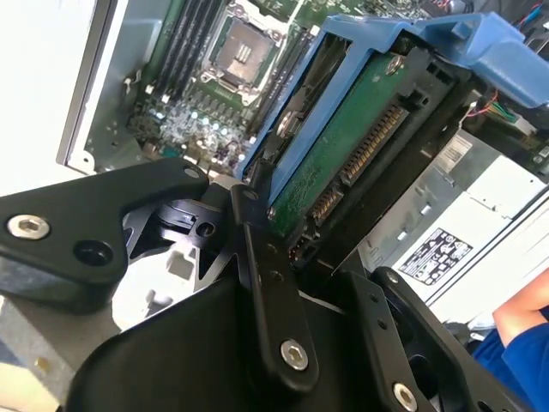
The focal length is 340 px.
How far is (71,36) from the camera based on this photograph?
0.410m

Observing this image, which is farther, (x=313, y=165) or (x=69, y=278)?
(x=313, y=165)

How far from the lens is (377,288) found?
103mm

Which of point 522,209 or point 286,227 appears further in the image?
point 522,209

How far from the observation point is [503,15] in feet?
1.149

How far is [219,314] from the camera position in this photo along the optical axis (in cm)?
7.7

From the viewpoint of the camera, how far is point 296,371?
0.208 ft

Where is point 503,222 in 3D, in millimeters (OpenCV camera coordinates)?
(228, 18, 333)

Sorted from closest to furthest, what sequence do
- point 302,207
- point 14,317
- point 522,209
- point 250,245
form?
point 14,317 < point 250,245 < point 302,207 < point 522,209

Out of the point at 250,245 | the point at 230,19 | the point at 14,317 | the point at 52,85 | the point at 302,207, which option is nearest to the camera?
the point at 14,317

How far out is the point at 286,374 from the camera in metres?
0.062

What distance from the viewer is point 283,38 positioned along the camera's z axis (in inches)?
15.15

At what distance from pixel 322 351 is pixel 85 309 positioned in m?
0.053

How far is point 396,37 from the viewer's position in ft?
0.309

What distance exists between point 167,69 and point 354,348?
404 mm

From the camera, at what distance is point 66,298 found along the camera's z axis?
0.063 m

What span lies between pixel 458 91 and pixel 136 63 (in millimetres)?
380

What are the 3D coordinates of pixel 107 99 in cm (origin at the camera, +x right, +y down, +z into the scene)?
(-16.4, -10.3, 33.4)

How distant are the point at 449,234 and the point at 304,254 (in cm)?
28.7

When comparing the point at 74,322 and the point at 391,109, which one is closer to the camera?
the point at 74,322

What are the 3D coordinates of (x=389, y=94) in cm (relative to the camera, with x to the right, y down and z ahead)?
(3.2, -3.0, 9.1)

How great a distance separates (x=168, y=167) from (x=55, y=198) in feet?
0.122

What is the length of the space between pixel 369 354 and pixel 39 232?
0.075m
